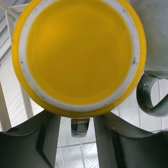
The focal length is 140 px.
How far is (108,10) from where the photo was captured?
79mm

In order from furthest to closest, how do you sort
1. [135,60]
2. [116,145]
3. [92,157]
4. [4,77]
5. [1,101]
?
[92,157] → [4,77] → [1,101] → [135,60] → [116,145]

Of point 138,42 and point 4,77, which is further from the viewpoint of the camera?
point 4,77

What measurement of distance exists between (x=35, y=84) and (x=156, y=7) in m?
0.09

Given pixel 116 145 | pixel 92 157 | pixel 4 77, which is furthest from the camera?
pixel 92 157

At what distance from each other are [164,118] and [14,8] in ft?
0.82

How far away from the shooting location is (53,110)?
8.5 centimetres

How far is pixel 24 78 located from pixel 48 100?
1.8 centimetres

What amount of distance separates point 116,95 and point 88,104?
0.02 metres

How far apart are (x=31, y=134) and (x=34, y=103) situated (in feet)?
0.54

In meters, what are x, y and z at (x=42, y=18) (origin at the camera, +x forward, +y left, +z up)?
(0.079, 0.023, 0.036)

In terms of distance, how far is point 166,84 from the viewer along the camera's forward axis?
21.8 cm

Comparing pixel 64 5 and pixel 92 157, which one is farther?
pixel 92 157

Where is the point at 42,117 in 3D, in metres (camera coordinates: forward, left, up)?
(0.095, 0.028, -0.022)

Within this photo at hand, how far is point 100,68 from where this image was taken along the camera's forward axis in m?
0.08

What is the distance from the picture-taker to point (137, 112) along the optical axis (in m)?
0.22

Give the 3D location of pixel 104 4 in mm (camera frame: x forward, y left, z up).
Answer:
(78, -11, 43)

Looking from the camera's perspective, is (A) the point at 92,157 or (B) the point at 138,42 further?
(A) the point at 92,157

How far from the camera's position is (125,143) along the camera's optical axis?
0.05 metres

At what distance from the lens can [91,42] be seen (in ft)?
0.27

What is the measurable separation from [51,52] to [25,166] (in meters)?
0.06

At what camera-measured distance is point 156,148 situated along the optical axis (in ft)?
0.12

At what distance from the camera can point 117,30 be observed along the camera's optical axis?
82mm
